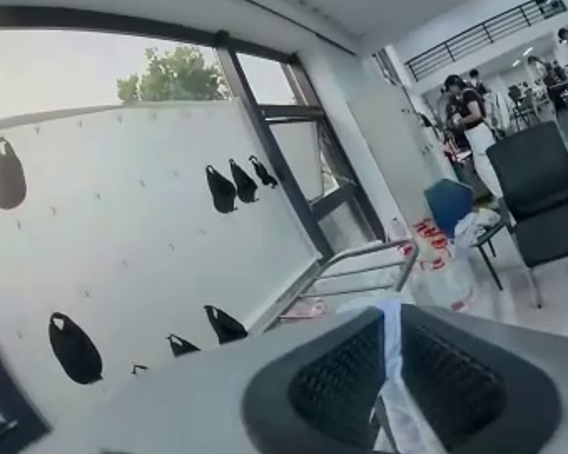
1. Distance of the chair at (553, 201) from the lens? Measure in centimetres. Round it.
86 cm
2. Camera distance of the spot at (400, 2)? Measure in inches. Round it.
74 in
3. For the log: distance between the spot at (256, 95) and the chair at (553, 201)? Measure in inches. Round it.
87 in
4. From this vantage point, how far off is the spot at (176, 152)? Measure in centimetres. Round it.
128 cm
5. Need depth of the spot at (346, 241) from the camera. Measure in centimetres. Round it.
226 cm
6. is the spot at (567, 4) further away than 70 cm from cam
yes
